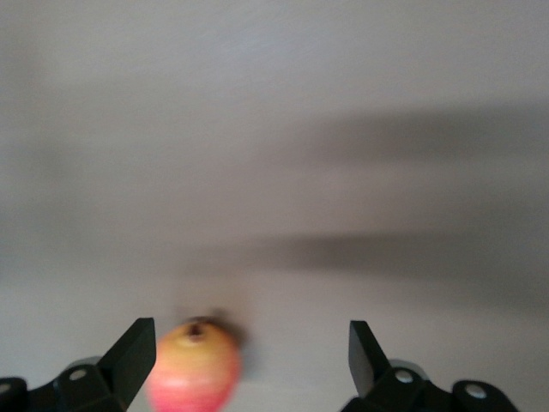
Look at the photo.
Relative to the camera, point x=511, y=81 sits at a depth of 19.2cm.
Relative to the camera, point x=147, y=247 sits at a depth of 29.3cm.
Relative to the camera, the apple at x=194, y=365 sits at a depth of 26.7cm.
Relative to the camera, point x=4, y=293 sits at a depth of 35.7cm.
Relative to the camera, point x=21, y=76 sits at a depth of 25.9cm.
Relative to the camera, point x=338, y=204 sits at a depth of 24.2cm.
